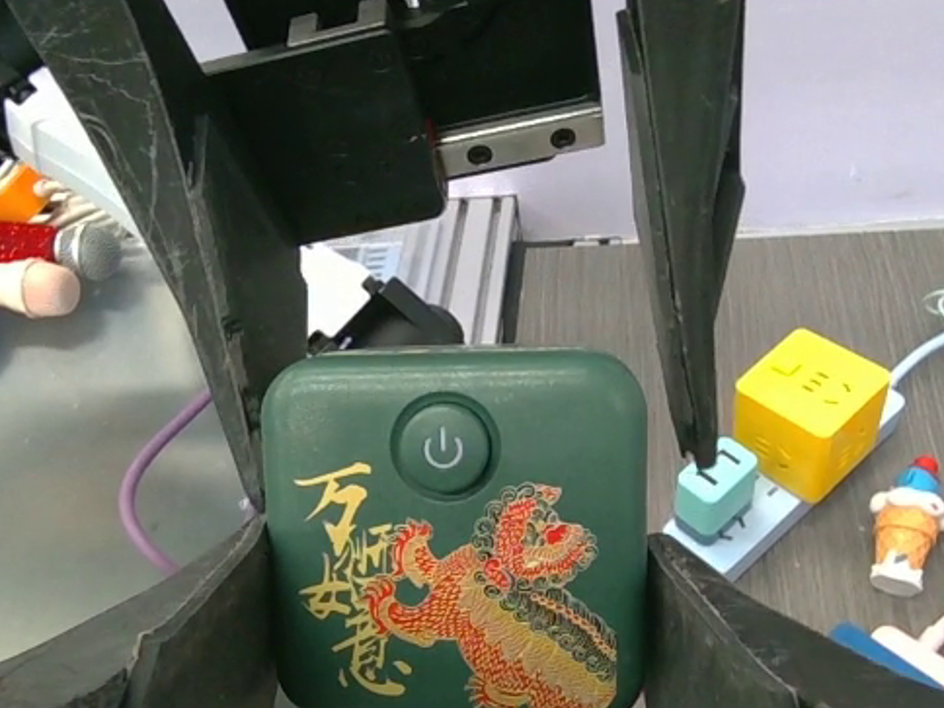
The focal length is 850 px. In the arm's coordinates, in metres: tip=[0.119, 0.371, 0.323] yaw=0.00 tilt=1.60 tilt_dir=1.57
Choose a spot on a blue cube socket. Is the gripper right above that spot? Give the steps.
Blue cube socket: pixel (716, 492)
Where the gripper would land: (465, 540)
Offset right in the image: about 0.093 m
Offset up in the image: about 0.180 m
Image right, in the arm's axes = (cos(yaw), sin(yaw)) = (cos(0.00), sin(0.00)) = (1.000, 0.000)
Image up, in the arm's axes = (-sin(yaw), cos(yaw)) = (0.000, 1.000)
Move = offset right * image right + offset up * image up = 0.093 * (1.000, 0.000) + 0.180 * (0.000, 1.000) = (0.093, 0.180) m
Target = tip + move = (0.119, 0.371) + (0.093, 0.180) = (0.212, 0.551) m
Distance to move = sqrt(0.093^2 + 0.180^2) = 0.203 m
Lined up (within 0.02 m)? 0.203 >= 0.02, so no
